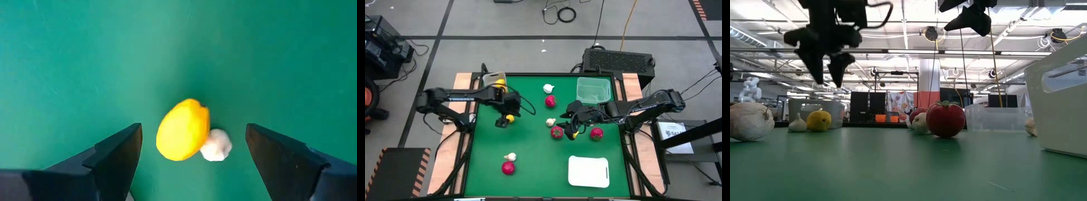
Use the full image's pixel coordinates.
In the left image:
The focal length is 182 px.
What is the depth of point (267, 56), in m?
0.196
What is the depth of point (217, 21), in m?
0.192
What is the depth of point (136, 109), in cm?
21.7
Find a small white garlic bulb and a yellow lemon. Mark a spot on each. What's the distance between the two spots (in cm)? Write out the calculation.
Small white garlic bulb: at (215, 146), depth ≈ 19.4 cm
Yellow lemon: at (182, 129), depth ≈ 17.7 cm
Offset across the image ≈ 4.0 cm
Depth offset = 19.4 - 17.7 = 1.7 cm
Distance = √(offset across the image² + depth offset²) = √(4.0² + 1.7²) = 4.3 cm
